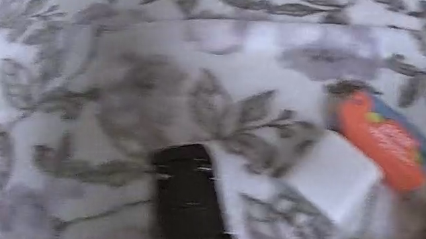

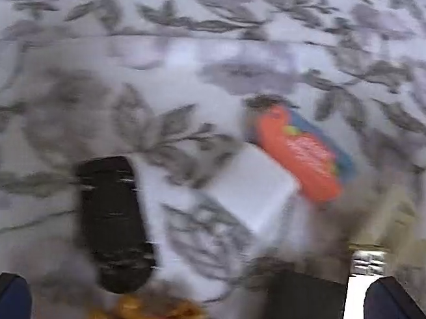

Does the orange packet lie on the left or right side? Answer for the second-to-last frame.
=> Right
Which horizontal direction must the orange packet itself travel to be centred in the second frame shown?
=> Left
